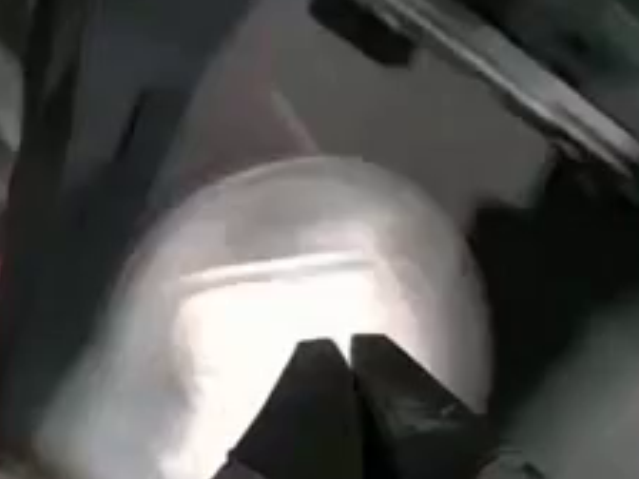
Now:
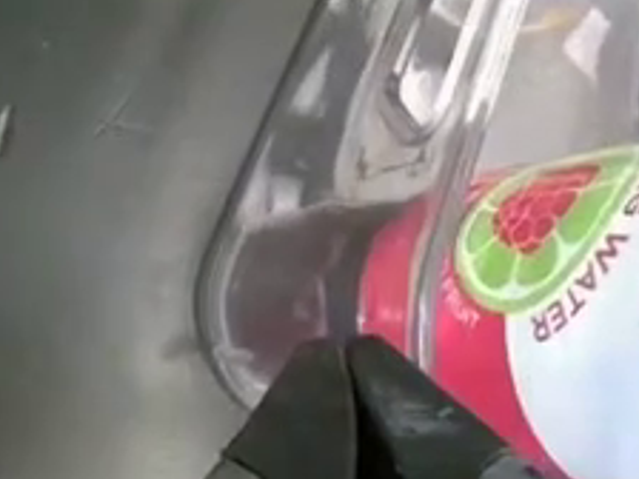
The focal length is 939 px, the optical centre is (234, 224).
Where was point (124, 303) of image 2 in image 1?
out of view
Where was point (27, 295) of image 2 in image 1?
out of view
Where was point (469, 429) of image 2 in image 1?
on the gripper
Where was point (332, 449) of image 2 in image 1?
on the gripper
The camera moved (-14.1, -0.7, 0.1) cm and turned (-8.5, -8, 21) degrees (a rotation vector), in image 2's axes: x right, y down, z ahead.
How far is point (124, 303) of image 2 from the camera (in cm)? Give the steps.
Match in image 1: out of view, so can't triangulate
Estimated depth ≈ 19.6 cm
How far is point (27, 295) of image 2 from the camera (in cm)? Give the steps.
Match in image 1: out of view, so can't triangulate
Estimated depth ≈ 18.9 cm
